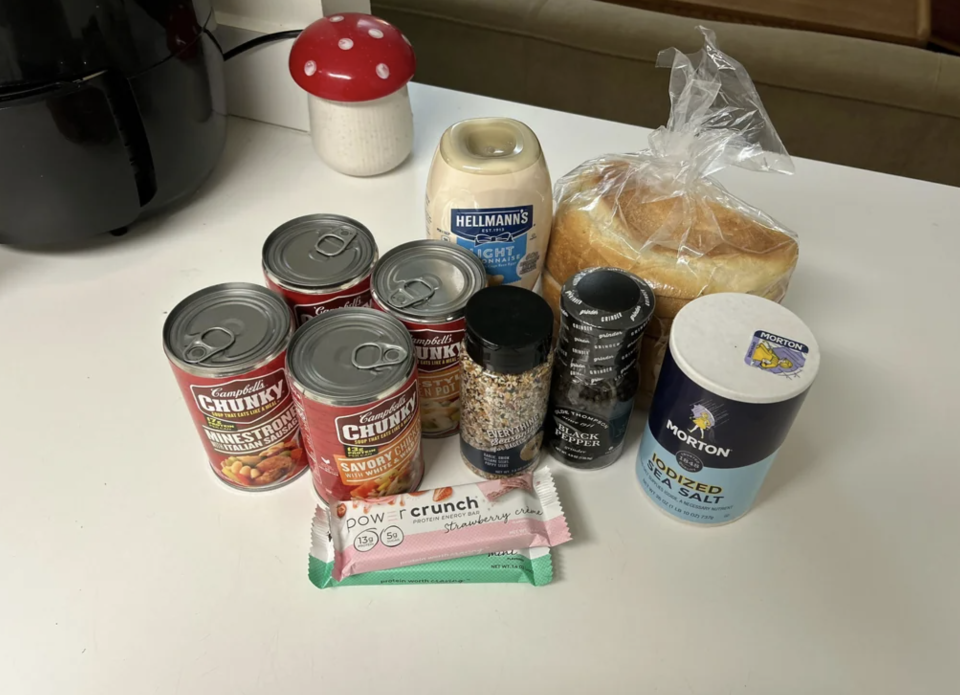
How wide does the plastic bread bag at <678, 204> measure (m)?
0.159 m.
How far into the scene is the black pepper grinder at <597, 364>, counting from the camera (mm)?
634 mm.
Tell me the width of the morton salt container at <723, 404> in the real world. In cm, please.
8.0 cm.
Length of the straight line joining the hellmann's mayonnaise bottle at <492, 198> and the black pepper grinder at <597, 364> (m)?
0.134 m.
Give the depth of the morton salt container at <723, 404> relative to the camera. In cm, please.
59.2 cm.
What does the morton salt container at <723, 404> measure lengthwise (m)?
0.137 m.
